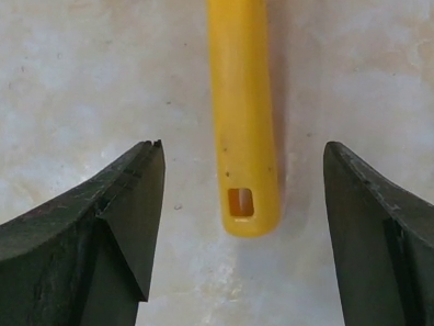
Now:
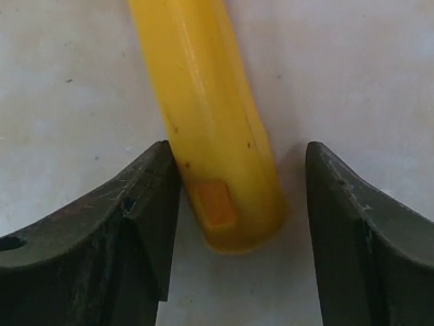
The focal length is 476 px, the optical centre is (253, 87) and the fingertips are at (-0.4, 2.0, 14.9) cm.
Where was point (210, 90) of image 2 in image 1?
[251, 131]
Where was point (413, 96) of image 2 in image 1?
[405, 174]
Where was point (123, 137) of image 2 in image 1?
[193, 149]
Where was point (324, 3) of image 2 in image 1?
[357, 88]
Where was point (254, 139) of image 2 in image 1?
[273, 168]
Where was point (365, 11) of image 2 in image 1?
[387, 100]
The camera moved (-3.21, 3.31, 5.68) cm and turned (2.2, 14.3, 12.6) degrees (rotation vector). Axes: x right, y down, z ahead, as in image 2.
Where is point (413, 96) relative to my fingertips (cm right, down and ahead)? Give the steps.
Same point in image 1: (405, 174)
Lens distortion: small
Corrected for the turn = (405, 174) rotated by (-2.2, -14.3, -12.6) degrees = (299, 167)
Shift in x = 299 - 413 = -114 px
Pixels from centre = 299 - 253 = 46 px
Depth = (focal length * move right - pixels from centre * move ahead) / shift = (476 * (-3.21) - 46 * 5.68) / (-114) = (-1527.96 - 261.28) / (-114) = -1789.24 / (-114) = 15.7 cm
Right of the camera = (x - centre x) * depth / focal length = (413 - 253) * 15.7 / 476 = 5.3 cm
Down from the camera = (y - centre y) * depth / focal length = (96 - 87) * 15.7 / 476 = 0.3 cm
From the fingertips = (right, down, depth) - fingertips = (5.3, 0.3, 15.7) - (-0.4, 2.0, 14.9) = (5.7, -1.7, 0.8) cm
Between the fingers? no
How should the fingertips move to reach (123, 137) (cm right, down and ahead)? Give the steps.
Same point in image 1: (193, 149)
Lens distortion: small
Corrected for the turn = (193, 149) rotated by (-2.2, -14.3, -12.6) degrees = (85, 198)
Shift in y = 198 - 137 = 61 px
Pixels from centre = 198 - 87 = 111 px
Depth = (focal length * move down - pixels from centre * move ahead) / shift = (476 * 3.31 - 111 * 5.68) / 61 = (1575.56 - 630.48) / 61 = 945.08 / 61 = 15.5 cm
Right of the camera = (x - centre x) * depth / focal length = (123 - 253) * 15.5 / 476 = -4.2 cm
Down from the camera = (y - centre y) * depth / focal length = (137 - 87) * 15.5 / 476 = 1.6 cm
From the fingertips = (right, down, depth) - fingertips = (-4.2, 1.6, 15.5) - (-0.4, 2.0, 14.9) = (-3.8, -0.4, 0.6) cm
Between the fingers? maybe
